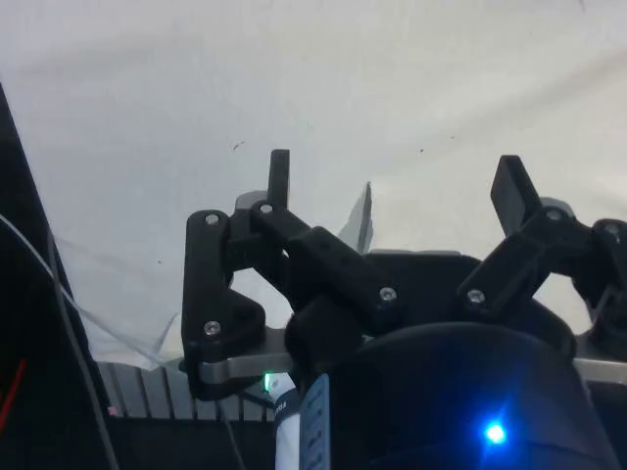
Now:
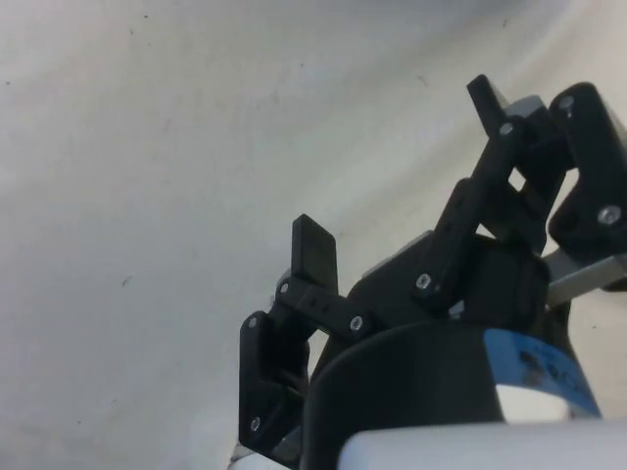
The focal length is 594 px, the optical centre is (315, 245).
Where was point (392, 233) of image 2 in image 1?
[500, 143]
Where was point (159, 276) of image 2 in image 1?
[270, 146]
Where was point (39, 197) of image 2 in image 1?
[176, 50]
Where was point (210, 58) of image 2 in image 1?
out of view
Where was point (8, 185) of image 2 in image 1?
[148, 33]
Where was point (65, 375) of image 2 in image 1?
[157, 220]
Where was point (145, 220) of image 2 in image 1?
[272, 92]
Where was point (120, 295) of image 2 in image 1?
[228, 157]
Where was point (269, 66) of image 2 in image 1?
out of view
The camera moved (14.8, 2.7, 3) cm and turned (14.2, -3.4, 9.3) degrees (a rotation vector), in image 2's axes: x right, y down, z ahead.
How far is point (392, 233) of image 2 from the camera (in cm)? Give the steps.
Match in image 1: (500, 143)
Lens distortion: small
With the camera's turn undone = (500, 143) rotated by (-14.2, 3.4, -9.3) degrees = (529, 259)
Disparity in x = 529 - 392 = 137 px
Pixels from centre = 529 - 315 = 214 px
Depth = (focal length * move right - pixels from centre * move ahead) / disparity = (594 * 14.8 - 214 * 3) / 137 = (8791.2 - 642) / 137 = 8149.2 / 137 = 59.5 cm
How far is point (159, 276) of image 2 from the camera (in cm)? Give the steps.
Match in image 1: (270, 146)
Lens distortion: small
With the camera's turn undone = (270, 146) rotated by (-14.2, 3.4, -9.3) degrees = (302, 299)
Disparity in x = 302 - 159 = 143 px
Pixels from centre = 302 - 315 = -13 px
Depth = (focal length * move right - pixels from centre * move ahead) / disparity = (594 * 14.8 - (-13) * 3) / 143 = (8791.2 - (-39)) / 143 = 8830.2 / 143 = 61.7 cm
